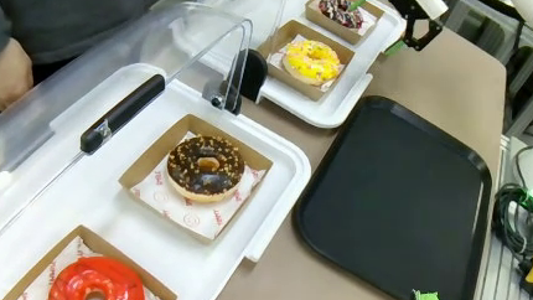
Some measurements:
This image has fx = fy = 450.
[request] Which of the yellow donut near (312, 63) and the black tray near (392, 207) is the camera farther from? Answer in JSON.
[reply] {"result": "yellow donut"}
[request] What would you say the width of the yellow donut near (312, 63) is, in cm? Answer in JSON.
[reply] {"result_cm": 9.2}
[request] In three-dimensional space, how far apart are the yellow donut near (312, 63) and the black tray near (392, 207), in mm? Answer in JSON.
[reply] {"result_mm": 261}
